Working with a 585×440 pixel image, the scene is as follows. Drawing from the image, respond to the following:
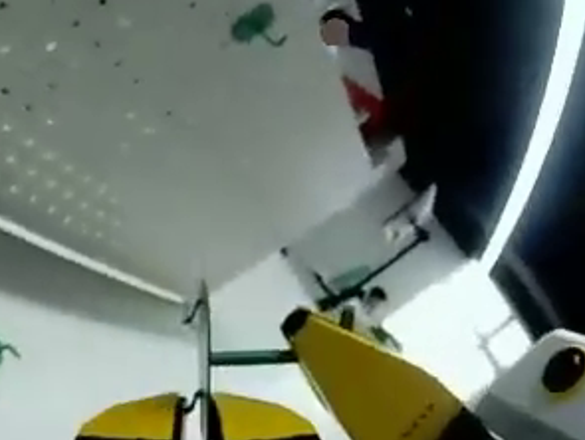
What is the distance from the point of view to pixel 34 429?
251 mm

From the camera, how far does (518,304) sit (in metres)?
4.790

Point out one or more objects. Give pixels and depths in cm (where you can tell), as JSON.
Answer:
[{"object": "thin metal rod", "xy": [205, 351]}, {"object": "pegboard", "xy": [46, 8], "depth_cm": 22.8}]

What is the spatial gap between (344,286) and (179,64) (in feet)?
7.002

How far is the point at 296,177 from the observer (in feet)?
1.823

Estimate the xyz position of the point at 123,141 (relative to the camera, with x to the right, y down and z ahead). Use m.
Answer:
(-0.153, -0.072, 0.360)

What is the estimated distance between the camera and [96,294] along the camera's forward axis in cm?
45.2

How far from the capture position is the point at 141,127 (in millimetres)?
359

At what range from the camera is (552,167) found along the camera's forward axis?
3.121 meters

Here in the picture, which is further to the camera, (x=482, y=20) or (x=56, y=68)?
(x=482, y=20)

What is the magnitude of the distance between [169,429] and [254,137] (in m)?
0.393

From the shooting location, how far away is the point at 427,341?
16.376 feet

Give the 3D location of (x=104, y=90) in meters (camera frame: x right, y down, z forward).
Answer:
(-0.151, -0.107, 0.308)

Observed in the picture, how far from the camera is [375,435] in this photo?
0.092m

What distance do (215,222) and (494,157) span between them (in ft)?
13.141

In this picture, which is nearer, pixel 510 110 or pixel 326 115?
pixel 326 115

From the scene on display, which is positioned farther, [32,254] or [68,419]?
[32,254]

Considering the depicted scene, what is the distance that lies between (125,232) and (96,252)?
4.5cm
